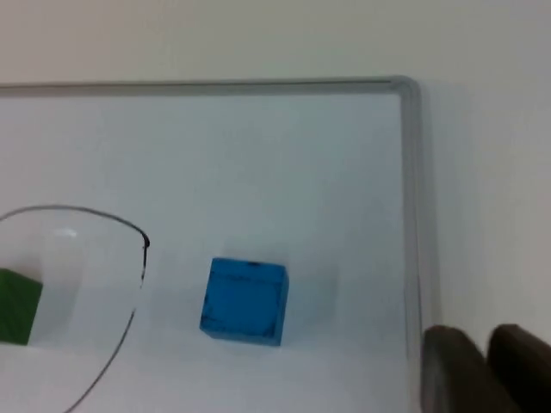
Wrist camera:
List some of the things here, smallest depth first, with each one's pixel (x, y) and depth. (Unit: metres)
- blue cube: [245, 301], 0.342 m
- whiteboard: [317, 180], 0.427 m

